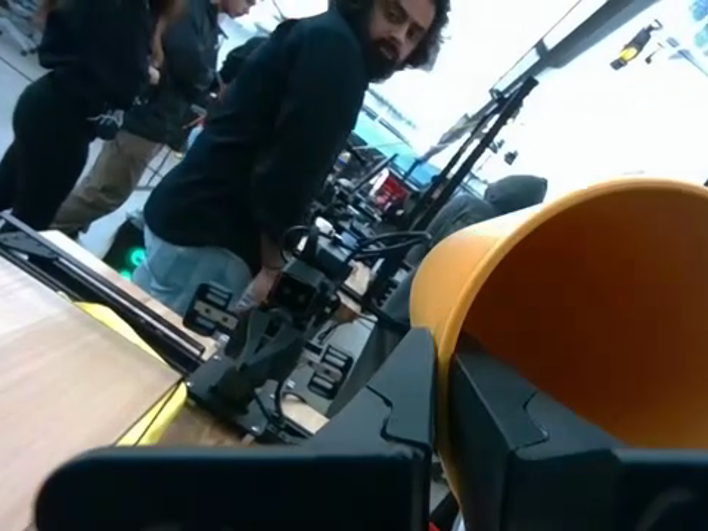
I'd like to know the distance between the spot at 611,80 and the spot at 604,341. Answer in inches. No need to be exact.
Best guess: 145 in.
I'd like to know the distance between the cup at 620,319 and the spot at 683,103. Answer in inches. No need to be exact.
Best guess: 142 in.
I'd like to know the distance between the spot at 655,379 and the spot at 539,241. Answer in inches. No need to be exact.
Best guess: 2 in.
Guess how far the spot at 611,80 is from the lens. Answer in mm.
Roughly 3137 mm.
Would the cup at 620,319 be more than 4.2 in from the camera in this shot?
yes
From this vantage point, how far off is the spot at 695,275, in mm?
Maybe 123 mm.
